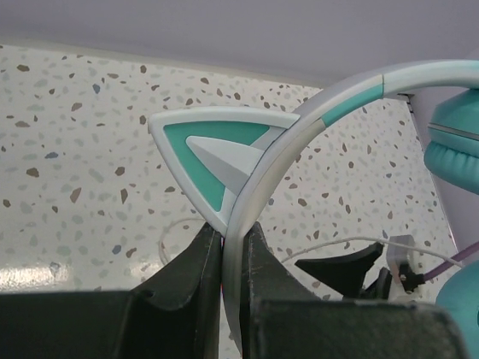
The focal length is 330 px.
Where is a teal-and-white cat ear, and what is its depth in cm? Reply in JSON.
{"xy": [211, 146], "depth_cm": 11.6}
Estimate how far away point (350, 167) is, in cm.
77.7
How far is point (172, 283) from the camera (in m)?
0.08
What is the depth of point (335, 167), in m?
0.76
